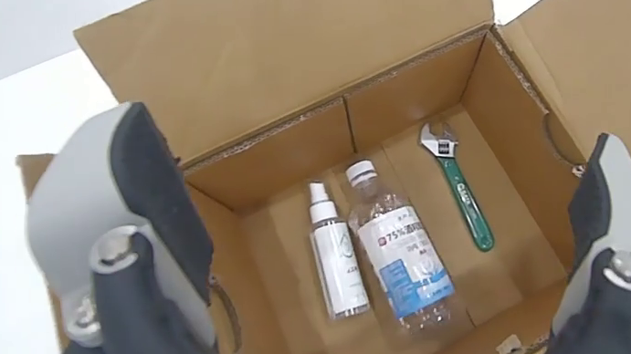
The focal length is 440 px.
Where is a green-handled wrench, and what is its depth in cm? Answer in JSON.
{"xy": [459, 182], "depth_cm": 44.4}
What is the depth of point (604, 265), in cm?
8.1
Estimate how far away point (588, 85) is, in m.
0.338
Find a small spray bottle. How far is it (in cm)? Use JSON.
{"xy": [332, 254], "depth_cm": 40.5}
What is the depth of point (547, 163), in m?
0.377
